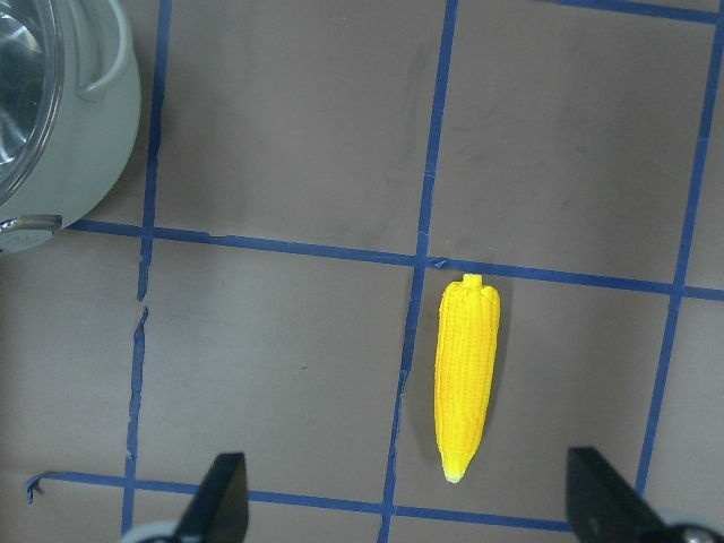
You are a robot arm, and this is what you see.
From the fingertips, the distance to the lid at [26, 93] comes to 42 centimetres.
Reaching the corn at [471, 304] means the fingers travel 7 centimetres right, 0 centimetres up and 27 centimetres forward.
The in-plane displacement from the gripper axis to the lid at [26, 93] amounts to 28 centimetres left and 17 centimetres up.
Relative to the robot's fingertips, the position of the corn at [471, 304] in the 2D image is higher.
